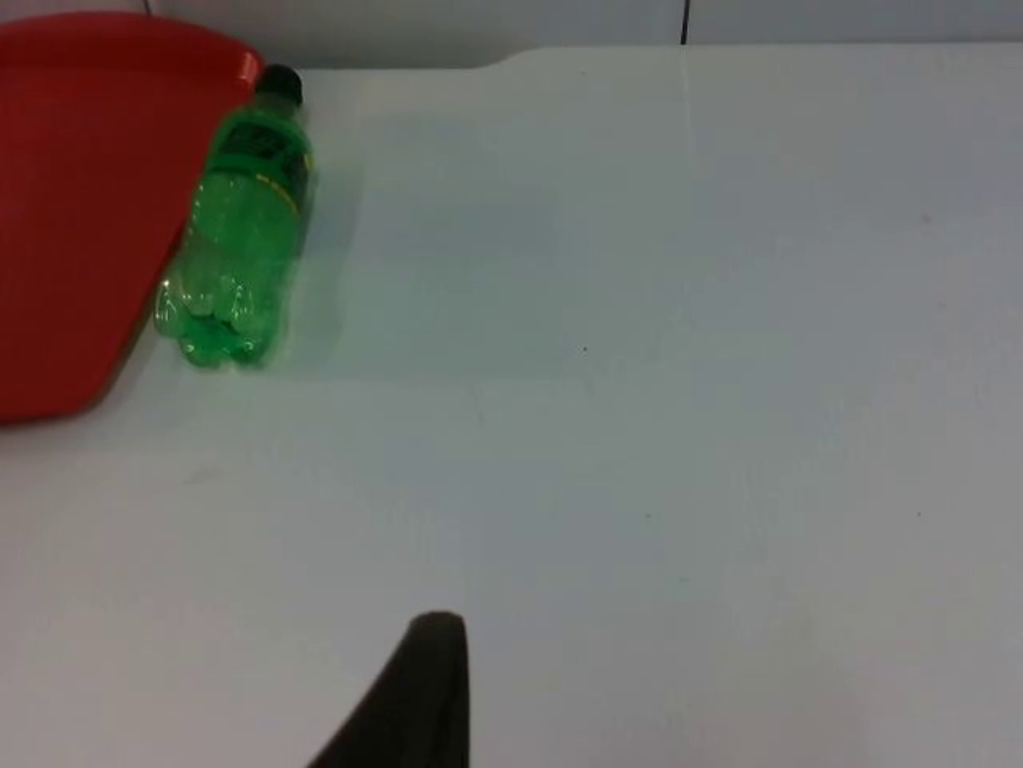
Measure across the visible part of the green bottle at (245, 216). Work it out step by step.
Physical span ≈ 6.2 cm
Endpoints: (193, 204), (301, 230)
Span in pixels = √((301 − 193)² + (230 − 204)²) = 111 px
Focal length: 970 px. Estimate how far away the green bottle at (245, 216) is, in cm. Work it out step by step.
Distance = focal length × physical span ÷ span in pixels = 970 × 6.2 ÷ 111 = 54.2 cm
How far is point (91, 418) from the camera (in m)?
0.52
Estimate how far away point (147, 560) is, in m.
0.46
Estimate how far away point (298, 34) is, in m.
0.74
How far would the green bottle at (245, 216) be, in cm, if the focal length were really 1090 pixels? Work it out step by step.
Distance = focal length × physical span ÷ span in pixels = 1090 × 6.2 ÷ 111 = 60.9 cm
